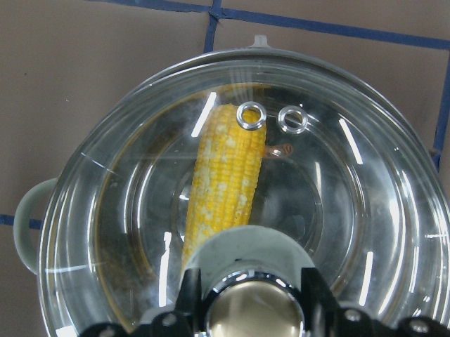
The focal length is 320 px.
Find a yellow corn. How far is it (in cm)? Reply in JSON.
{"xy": [230, 150], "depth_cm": 22.8}
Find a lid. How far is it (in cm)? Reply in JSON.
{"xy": [341, 171], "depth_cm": 25.2}
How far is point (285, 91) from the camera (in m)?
0.207
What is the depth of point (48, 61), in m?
0.327
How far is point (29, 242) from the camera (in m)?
0.217
